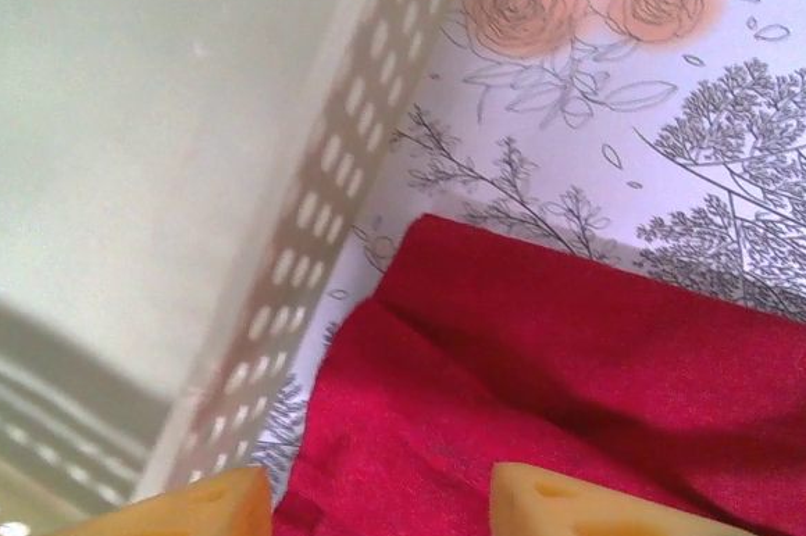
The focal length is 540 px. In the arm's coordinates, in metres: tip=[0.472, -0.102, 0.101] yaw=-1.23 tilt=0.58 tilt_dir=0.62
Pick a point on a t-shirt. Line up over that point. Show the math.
T-shirt: at (546, 360)
Spot straight below the gripper: (417, 433)
Error right in the picture ≈ 0.037 m
Error up in the picture ≈ 0.021 m
Picture right, in the arm's axes = (cos(yaw), sin(yaw)) = (cos(-1.23), sin(-1.23)) = (0.334, -0.942)
Picture up, in the arm's axes = (-sin(yaw), cos(yaw)) = (0.942, 0.334)
Move = error right × picture right + error up × picture up = 0.037 × (0.334, -0.942) + 0.021 × (0.942, 0.334) = (0.032, -0.028) m
Goal = tip + move = (0.472, -0.102) + (0.032, -0.028) = (0.504, -0.130) m
Distance to move = √(0.032² + (-0.028)²) = 0.043 m
Lined up before the move (within 0.02 m)? 0.043 ≥ 0.02, so no
